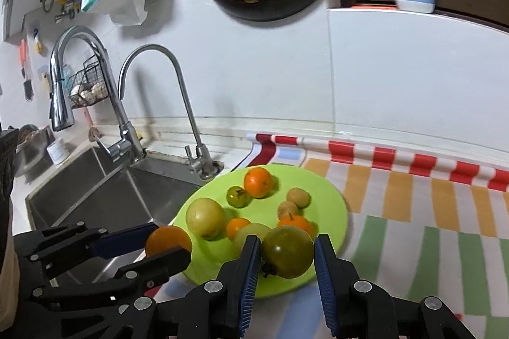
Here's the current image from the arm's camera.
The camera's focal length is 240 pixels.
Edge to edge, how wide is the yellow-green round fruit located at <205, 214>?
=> I'd say 1.9 inches.
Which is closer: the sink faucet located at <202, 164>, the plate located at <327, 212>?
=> Going with the plate.
